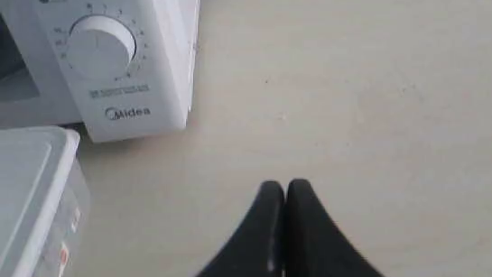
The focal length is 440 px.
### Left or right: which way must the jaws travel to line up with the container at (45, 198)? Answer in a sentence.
Relative to the end effector, the container at (45, 198) falls on the left.

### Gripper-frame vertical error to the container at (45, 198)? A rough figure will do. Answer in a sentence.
The up/down move of the end effector in its own frame that lines it up with the container at (45, 198) is 9 cm down.

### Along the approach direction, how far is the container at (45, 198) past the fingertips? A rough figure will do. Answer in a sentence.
Along the gripper's pointing direction, the container at (45, 198) lies ahead of the fingertips by 15 cm.

